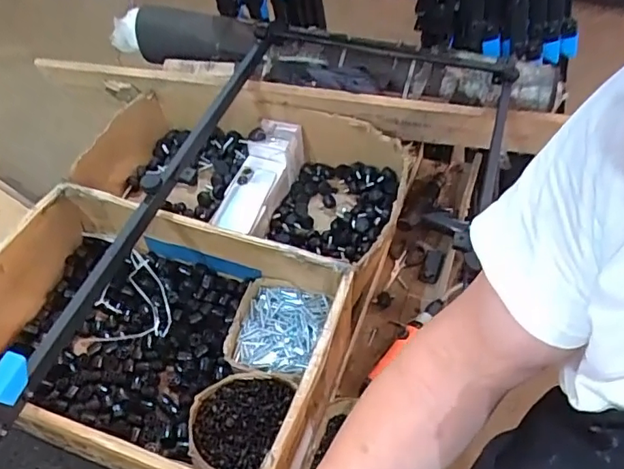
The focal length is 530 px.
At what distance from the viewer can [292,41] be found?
43.23 inches

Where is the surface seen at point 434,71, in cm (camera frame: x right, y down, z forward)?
(22.7, -30.2, 99.2)

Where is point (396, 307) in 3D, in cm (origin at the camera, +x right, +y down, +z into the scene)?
(15.3, 13.3, 97.1)

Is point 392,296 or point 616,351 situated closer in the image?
point 616,351

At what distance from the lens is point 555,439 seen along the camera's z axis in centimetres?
36.9

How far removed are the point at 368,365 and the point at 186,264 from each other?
1.197 feet

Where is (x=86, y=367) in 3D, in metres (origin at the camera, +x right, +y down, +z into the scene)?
(-0.359, 0.210, 0.849)

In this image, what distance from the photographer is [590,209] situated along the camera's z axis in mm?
285

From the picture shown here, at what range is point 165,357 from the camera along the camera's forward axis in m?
0.86

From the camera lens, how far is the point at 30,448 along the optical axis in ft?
2.62

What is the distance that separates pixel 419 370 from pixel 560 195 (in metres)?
0.19

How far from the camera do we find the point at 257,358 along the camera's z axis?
798 millimetres

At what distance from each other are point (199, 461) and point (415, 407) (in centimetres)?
37.7

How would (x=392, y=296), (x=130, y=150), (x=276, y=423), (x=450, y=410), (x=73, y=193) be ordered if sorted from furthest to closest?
1. (x=130, y=150)
2. (x=392, y=296)
3. (x=73, y=193)
4. (x=276, y=423)
5. (x=450, y=410)

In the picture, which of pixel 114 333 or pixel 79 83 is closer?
pixel 114 333

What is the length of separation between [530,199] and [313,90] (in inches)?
30.25

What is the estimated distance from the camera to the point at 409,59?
98.9cm

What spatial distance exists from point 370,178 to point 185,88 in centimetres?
43.7

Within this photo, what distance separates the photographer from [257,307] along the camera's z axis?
0.85 meters

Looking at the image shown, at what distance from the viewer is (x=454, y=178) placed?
3.841 feet

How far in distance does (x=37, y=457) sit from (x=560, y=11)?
1181mm

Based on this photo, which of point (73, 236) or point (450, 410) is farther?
point (73, 236)

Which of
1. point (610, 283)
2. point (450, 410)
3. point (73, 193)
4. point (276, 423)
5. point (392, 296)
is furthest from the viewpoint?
point (392, 296)
